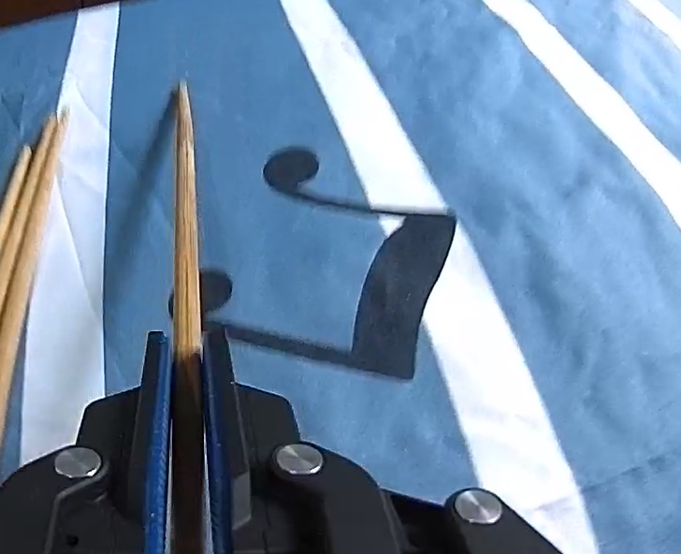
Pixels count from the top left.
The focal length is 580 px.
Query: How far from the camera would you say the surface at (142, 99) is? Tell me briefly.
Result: Along the camera's viewing axis, the surface at (142, 99) is 254 mm out.
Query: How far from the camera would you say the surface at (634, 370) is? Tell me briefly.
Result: Along the camera's viewing axis, the surface at (634, 370) is 174 mm out.
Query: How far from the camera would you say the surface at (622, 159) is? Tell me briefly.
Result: Along the camera's viewing axis, the surface at (622, 159) is 237 mm out.
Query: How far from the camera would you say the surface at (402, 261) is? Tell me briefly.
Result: Along the camera's viewing axis, the surface at (402, 261) is 200 mm out.
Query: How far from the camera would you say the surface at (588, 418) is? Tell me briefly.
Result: Along the camera's viewing axis, the surface at (588, 418) is 164 mm out.
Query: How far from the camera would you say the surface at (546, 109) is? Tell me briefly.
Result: Along the camera's viewing axis, the surface at (546, 109) is 259 mm out.
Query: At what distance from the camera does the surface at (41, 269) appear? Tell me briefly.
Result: From the lens, the surface at (41, 269) is about 190 mm away.
